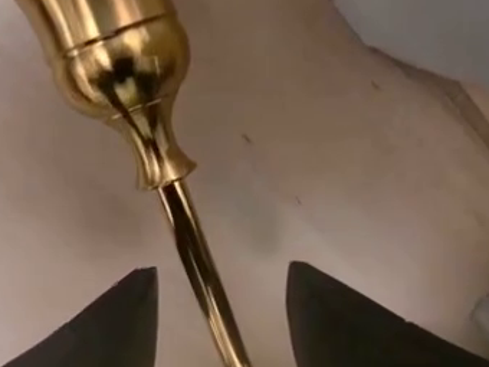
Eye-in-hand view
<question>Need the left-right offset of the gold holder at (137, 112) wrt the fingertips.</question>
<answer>Best guess: 1.8cm to the left.</answer>
